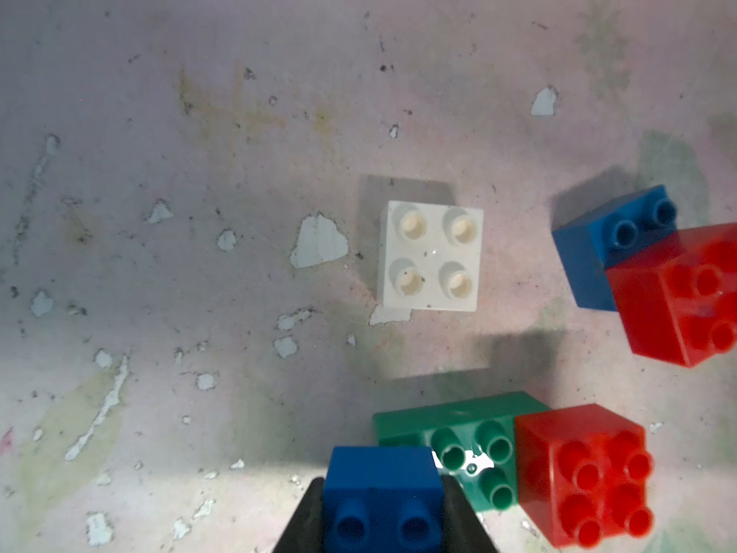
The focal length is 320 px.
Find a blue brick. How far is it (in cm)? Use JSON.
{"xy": [381, 486], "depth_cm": 7.9}
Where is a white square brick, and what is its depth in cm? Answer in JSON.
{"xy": [428, 276], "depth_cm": 10.1}
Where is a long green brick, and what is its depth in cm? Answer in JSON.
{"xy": [466, 429], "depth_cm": 10.7}
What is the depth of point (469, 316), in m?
0.12
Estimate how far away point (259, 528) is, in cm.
12.0
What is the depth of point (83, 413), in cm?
10.9
